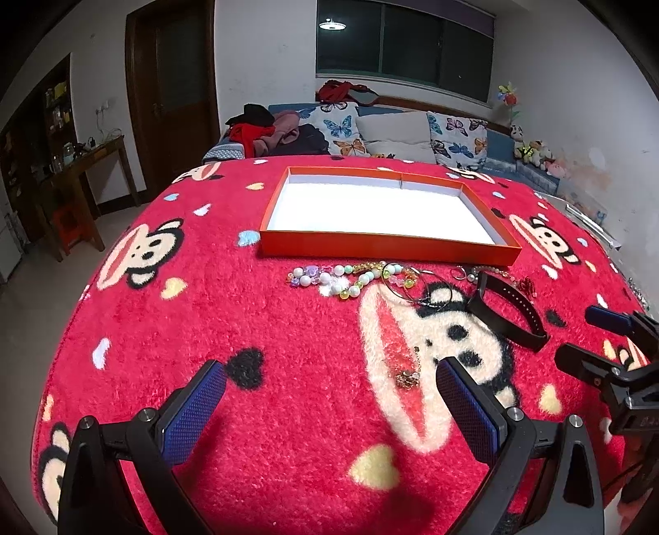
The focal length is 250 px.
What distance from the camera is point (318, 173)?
374 mm

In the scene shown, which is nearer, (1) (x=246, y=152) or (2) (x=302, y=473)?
(2) (x=302, y=473)

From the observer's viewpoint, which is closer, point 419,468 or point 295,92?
point 419,468

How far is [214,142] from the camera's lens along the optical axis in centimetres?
170.7

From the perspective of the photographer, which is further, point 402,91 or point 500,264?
point 402,91

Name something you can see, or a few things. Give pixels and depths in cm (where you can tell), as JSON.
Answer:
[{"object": "orange tray", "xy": [387, 243], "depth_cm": 24.2}, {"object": "pastel bead bracelet", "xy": [329, 280]}, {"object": "wooden side table", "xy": [78, 173]}, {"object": "black wristband", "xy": [506, 312]}, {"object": "red charm", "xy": [526, 287], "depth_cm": 23.5}, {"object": "small gold pendant", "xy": [407, 377], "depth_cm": 16.6}]

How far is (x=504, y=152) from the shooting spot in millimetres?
1715

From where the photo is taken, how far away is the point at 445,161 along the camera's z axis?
1.621m

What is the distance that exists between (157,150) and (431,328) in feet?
8.720

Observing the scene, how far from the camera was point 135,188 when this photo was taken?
5.917 ft

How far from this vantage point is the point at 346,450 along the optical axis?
0.427ft

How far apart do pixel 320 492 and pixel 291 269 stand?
7.59 inches

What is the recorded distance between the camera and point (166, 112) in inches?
59.91

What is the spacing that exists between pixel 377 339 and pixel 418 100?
2730 millimetres

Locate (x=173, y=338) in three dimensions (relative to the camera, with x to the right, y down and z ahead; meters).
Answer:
(-0.132, 0.044, 0.181)

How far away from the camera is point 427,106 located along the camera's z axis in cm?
182.7

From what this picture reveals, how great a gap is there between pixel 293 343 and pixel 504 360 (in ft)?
0.575

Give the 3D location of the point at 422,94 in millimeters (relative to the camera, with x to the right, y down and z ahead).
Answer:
(938, -1954, 1893)
